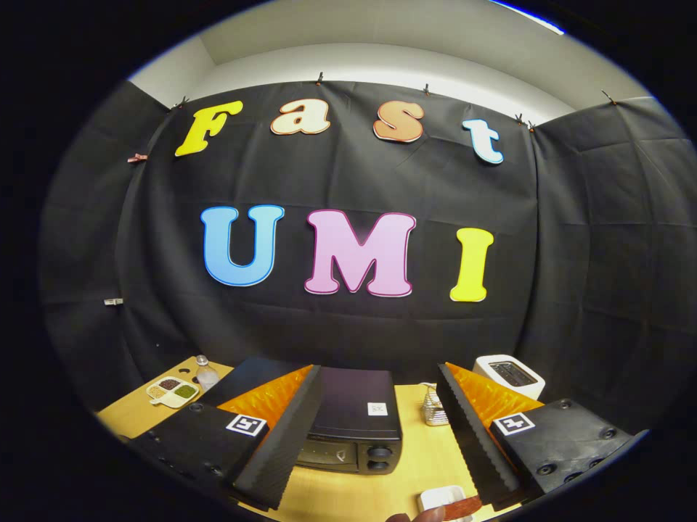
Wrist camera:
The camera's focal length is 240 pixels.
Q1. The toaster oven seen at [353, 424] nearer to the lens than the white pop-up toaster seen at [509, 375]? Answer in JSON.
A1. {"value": true}

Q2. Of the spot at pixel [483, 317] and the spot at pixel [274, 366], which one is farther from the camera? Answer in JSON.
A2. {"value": "spot at pixel [483, 317]"}

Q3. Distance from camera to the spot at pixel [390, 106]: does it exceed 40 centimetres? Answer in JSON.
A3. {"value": true}

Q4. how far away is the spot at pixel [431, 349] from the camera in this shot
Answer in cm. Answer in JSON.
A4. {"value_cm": 74.8}

